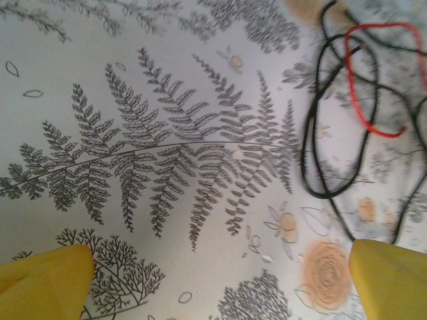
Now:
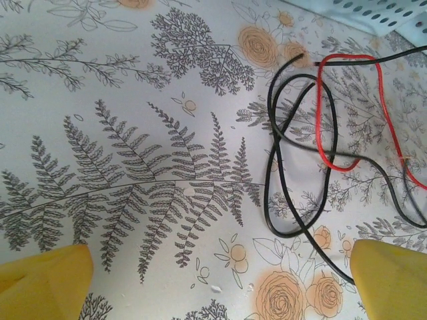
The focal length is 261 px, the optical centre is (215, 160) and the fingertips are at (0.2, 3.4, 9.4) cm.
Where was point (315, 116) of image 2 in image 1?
[359, 82]
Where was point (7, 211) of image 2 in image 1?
[50, 167]
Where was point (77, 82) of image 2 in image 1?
[117, 26]
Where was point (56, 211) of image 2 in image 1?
[102, 169]
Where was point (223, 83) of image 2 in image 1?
[268, 39]
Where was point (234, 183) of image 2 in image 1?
[282, 148]
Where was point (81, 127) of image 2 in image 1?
[123, 77]
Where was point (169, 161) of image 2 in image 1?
[216, 120]
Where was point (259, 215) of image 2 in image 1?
[307, 183]
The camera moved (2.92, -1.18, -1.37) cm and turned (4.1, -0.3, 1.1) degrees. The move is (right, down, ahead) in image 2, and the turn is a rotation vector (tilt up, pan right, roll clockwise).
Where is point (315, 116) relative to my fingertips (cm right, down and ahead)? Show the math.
Same point in image 1: (359, 82)
Lens distortion: small
Without the rotation = (359, 82) rotated by (-4.1, 0.3, -1.1) degrees = (357, 99)
Disparity in x = 357 - 315 = 42 px
Pixels from centre = 357 - 215 = 142 px
Depth = (focal length * move right - pixels from centre * move ahead) / disparity = (261 * 2.92 - 142 * (-1.37)) / 42 = (762.12 - (-194.54)) / 42 = 956.66 / 42 = 22.8 cm
Right of the camera = (x - centre x) * depth / focal length = (315 - 215) * 22.8 / 261 = 8.7 cm
Down from the camera = (y - centre y) * depth / focal length = (116 - 160) * 22.8 / 261 = -3.8 cm
Offset = (right, down, depth) - fingertips = (8.7, -3.8, 22.8) - (0.2, 3.4, 9.4) = (8.5, -7.2, 13.4) cm
Would closing now pinch that exact spot? no
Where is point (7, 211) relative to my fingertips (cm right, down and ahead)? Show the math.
Same point in image 1: (50, 167)
Lens distortion: small
Without the rotation = (50, 167) rotated by (-4.1, 0.3, -1.1) degrees = (51, 189)
Disparity in x = 51 - 7 = 44 px
Pixels from centre = 51 - 215 = -164 px
Depth = (focal length * move right - pixels from centre * move ahead) / disparity = (261 * 2.92 - (-164) * (-1.37)) / 44 = (762.12 - 224.68) / 44 = 537.44 / 44 = 12.2 cm
Right of the camera ~ -9.9 cm
Down from the camera ~ 2.4 cm
Offset = (right, down, depth) - fingertips = (-9.9, 2.4, 12.2) - (0.2, 3.4, 9.4) = (-10.1, -1.0, 2.8) cm
Would closing now pinch that exact spot? no
